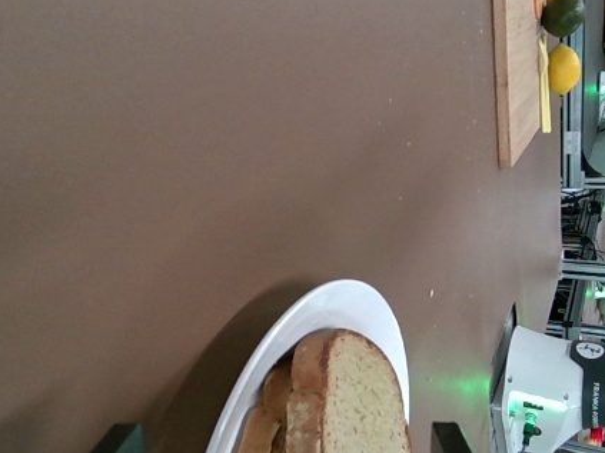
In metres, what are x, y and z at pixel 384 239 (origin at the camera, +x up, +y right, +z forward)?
(-0.010, 0.062, 0.418)

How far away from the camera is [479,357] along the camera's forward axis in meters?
0.703

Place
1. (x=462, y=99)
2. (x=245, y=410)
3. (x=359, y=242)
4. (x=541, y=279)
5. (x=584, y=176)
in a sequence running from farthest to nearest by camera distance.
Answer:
(x=584, y=176)
(x=541, y=279)
(x=462, y=99)
(x=359, y=242)
(x=245, y=410)

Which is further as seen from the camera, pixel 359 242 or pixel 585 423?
pixel 585 423

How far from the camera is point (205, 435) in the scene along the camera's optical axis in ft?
0.821

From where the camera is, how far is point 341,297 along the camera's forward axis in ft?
0.969

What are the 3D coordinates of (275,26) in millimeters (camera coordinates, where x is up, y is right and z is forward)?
(102, -14, 284)

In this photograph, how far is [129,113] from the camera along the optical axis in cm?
20.7

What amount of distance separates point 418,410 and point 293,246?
27.2 centimetres

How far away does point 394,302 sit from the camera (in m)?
0.440

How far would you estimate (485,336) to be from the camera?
0.722 meters

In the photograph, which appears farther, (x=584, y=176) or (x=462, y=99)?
(x=584, y=176)

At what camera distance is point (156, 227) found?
0.221 metres

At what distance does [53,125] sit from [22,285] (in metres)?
0.052

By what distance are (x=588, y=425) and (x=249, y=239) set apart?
0.700m

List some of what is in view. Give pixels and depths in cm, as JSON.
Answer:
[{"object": "plate", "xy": [288, 332], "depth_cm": 25.9}]

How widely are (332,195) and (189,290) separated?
134mm

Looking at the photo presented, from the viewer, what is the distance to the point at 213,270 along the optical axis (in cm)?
25.1
